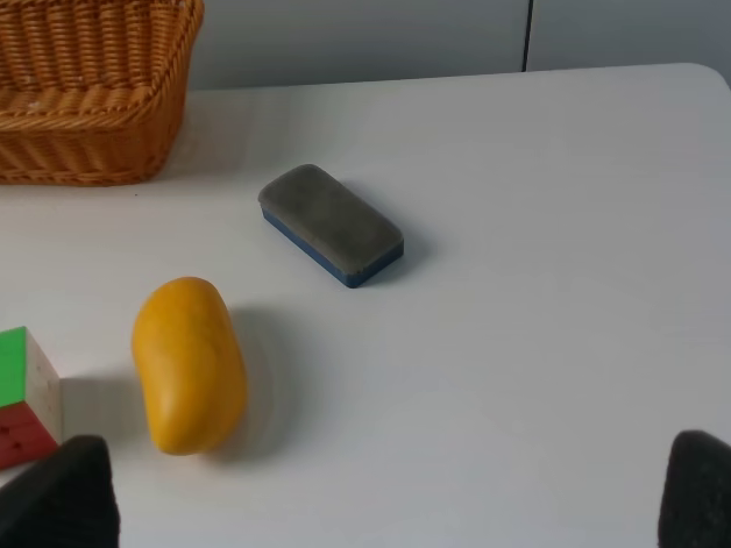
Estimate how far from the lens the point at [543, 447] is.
About 41.0 cm.
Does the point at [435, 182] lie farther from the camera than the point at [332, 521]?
Yes.
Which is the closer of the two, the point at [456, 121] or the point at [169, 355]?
The point at [169, 355].
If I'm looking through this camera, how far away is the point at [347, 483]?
About 40.0 cm.
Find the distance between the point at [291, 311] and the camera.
About 48.1 cm.
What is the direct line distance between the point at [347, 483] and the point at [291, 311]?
About 13.0 cm.
